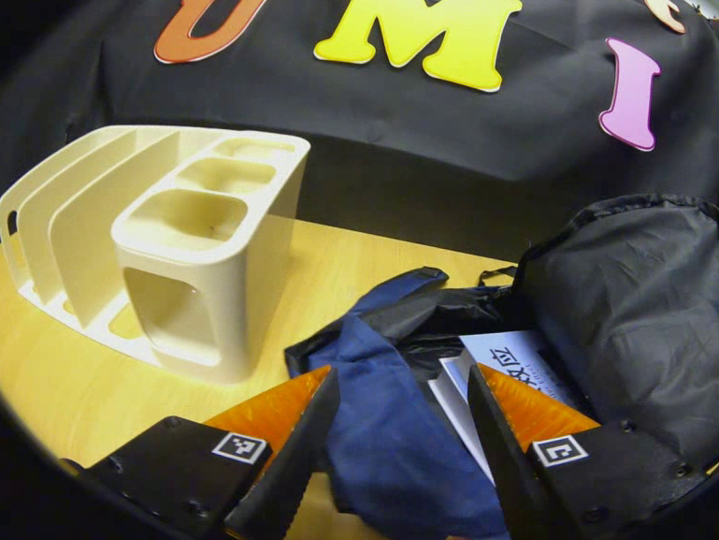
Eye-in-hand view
Camera-to-point at (367, 215) range in mm? Number only.
Answer:
542
Depth to the cream bookshelf at (171, 257), please. I need it in mm. Number only.
Answer:
142
Report the point-to-point distance between the point at (573, 126) and the cream bookshelf at (171, 257). I need it in mm. Number only.
Answer:
599
Nearer to camera: the point at (397, 239), or the point at (467, 280)?
Answer:
point at (467, 280)
